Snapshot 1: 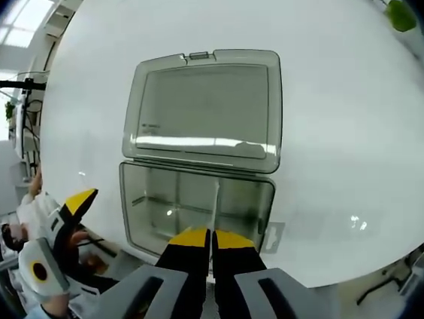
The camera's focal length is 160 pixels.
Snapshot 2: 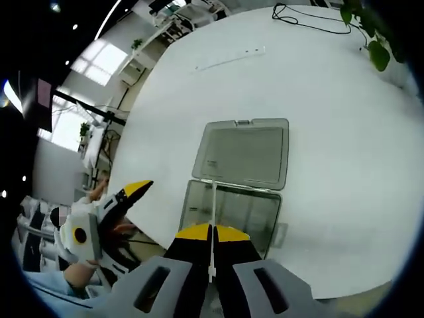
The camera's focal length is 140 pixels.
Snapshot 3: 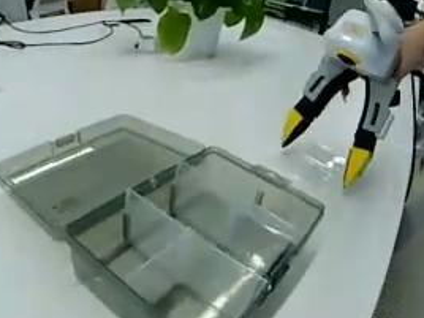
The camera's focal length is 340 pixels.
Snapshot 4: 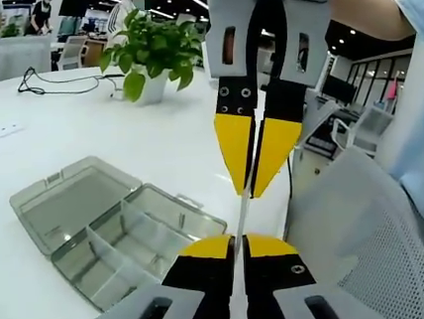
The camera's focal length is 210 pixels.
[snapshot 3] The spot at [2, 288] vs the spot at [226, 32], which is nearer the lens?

the spot at [2, 288]

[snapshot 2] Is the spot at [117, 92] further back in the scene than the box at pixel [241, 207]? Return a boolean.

true

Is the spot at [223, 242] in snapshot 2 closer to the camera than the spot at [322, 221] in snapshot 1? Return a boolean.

true

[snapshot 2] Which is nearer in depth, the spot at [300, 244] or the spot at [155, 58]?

the spot at [300, 244]

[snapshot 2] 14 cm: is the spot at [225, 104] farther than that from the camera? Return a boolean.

true

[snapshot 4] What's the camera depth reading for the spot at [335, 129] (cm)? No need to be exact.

approx. 234 cm

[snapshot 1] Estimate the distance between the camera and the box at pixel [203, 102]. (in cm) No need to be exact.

approx. 15 cm

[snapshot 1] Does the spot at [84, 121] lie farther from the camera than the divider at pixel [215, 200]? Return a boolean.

true

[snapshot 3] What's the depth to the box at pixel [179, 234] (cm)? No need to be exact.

approx. 21 cm

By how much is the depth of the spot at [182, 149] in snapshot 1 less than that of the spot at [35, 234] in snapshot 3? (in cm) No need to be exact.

8 cm

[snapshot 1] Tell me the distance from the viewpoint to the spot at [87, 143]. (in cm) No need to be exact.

approx. 24 cm

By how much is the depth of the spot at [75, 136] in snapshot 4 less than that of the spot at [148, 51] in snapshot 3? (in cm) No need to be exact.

35 cm

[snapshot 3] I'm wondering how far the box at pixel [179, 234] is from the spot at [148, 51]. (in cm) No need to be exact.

approx. 61 cm

